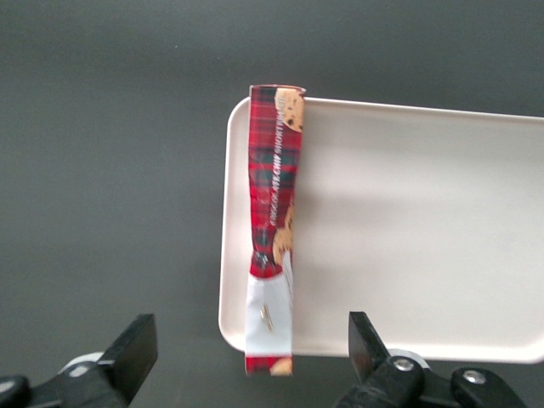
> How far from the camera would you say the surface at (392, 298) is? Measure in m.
Roughly 0.345 m from the viewpoint.
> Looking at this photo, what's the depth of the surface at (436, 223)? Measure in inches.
About 13.2 in.
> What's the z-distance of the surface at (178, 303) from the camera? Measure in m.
Roughly 0.336 m.
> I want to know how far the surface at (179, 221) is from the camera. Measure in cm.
Maybe 32.5 cm.
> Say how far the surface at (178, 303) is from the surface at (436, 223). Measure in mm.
Approximately 276 mm.
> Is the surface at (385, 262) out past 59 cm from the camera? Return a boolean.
false
